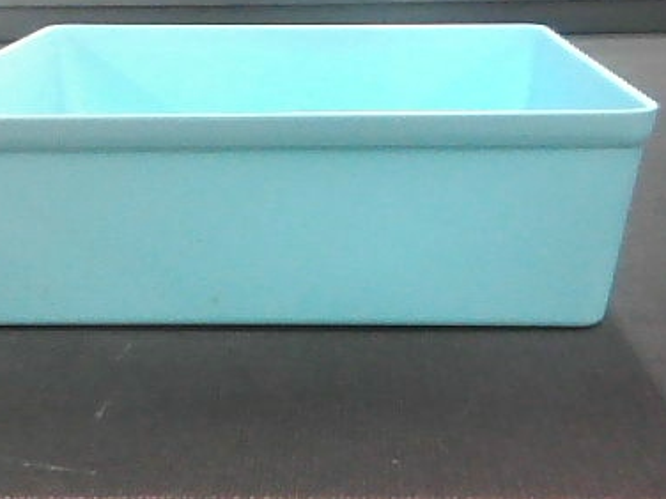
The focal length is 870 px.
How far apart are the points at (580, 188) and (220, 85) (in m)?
0.293
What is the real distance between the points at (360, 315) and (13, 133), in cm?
16.5
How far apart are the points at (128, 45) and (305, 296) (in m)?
0.272
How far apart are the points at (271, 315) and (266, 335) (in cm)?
0.9
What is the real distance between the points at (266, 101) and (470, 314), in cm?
25.8
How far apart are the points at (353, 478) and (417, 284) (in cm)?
11.3
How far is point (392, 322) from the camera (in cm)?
39.1
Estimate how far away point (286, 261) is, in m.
0.382
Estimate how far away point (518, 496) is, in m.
0.284
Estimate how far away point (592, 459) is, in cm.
30.4
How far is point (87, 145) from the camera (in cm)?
35.6
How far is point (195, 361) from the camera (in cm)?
37.3
